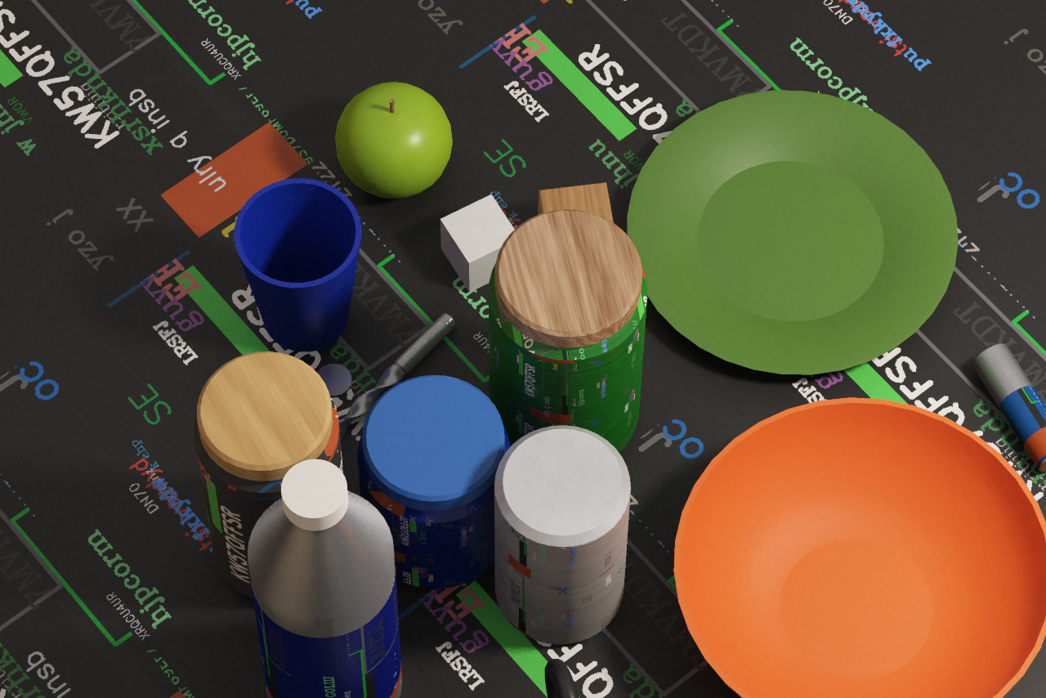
the battery at x=1015, y=399 range from camera: 1.88 m
the jar at x=434, y=477 range from camera: 1.77 m
the plate at x=793, y=232 range from camera: 1.95 m
the point at x=802, y=543 range from camera: 1.86 m
the point at x=628, y=384 range from camera: 1.83 m
